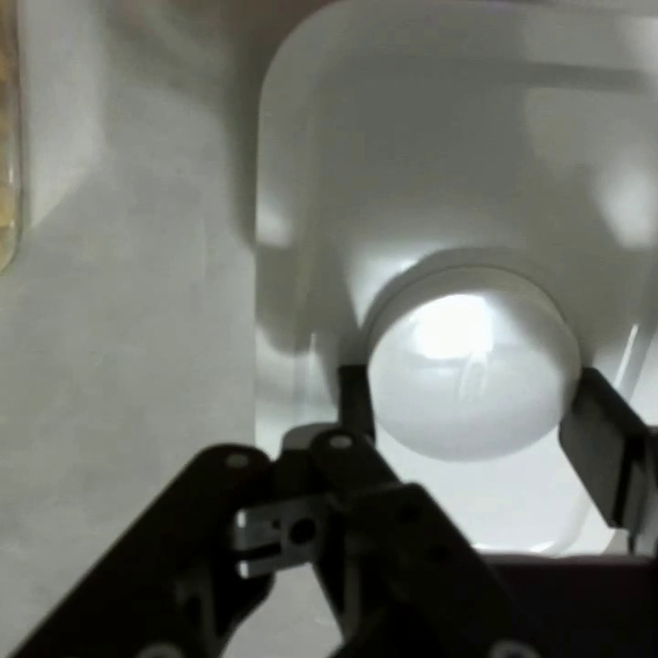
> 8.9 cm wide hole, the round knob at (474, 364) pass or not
Yes
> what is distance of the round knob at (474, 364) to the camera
It's about 157 mm away.
